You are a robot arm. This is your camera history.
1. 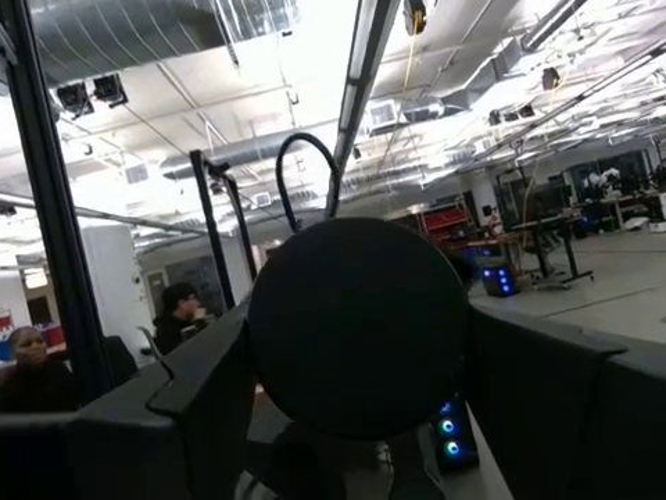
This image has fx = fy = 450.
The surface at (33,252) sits 16 feet from the camera.
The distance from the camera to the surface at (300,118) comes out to 16 feet.
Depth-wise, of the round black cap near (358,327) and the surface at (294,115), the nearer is the round black cap near (358,327).
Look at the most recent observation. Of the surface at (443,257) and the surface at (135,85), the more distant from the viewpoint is the surface at (135,85).
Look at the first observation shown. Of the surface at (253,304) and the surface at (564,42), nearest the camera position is the surface at (253,304).
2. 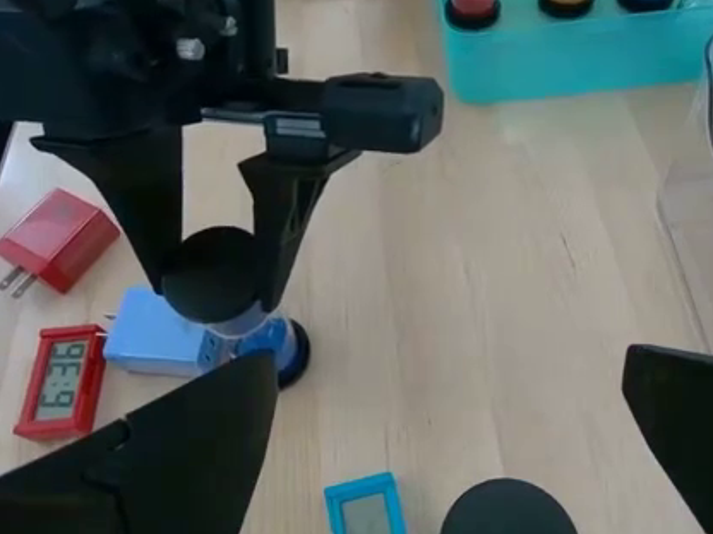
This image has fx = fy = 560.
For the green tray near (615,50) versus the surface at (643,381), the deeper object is the green tray near (615,50).
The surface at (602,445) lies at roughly 1 foot from the camera.
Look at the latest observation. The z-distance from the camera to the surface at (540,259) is 1 foot.
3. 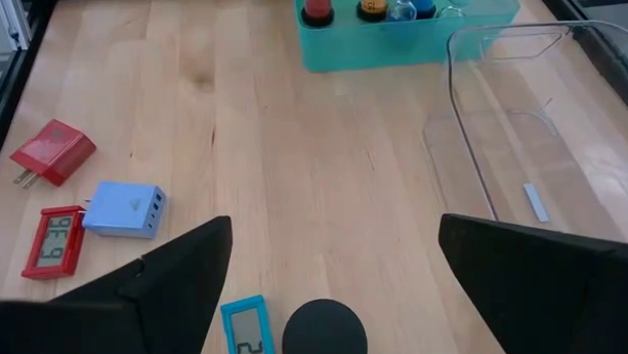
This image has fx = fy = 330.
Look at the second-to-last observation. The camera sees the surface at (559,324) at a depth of 1 foot.
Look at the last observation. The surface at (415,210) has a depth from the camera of 1 foot.
